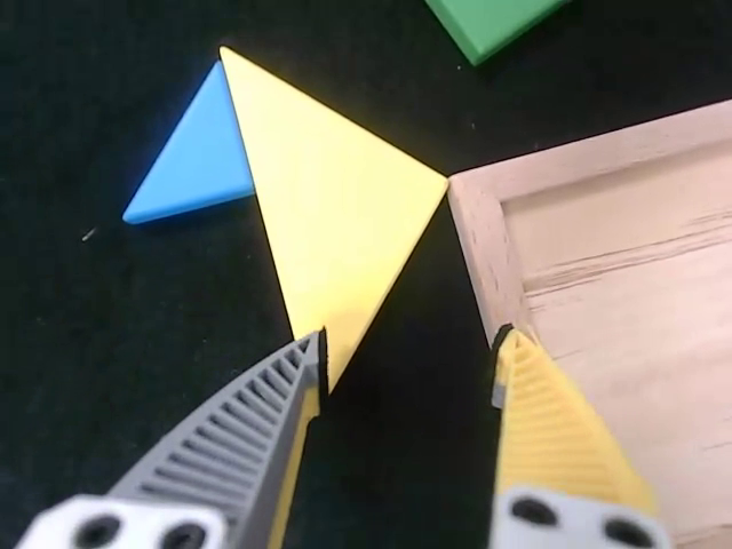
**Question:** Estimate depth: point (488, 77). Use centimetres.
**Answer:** 14.0 cm.

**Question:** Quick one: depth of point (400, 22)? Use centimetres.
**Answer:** 14.0 cm.

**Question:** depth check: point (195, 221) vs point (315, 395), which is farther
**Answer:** Point (195, 221).

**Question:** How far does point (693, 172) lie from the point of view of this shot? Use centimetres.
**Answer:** 13.9 cm.

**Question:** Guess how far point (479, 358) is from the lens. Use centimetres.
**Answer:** 13.7 cm.

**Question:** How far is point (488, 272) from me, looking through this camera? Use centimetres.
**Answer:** 13.3 cm.

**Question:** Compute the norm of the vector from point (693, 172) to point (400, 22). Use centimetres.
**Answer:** 8.8 cm.

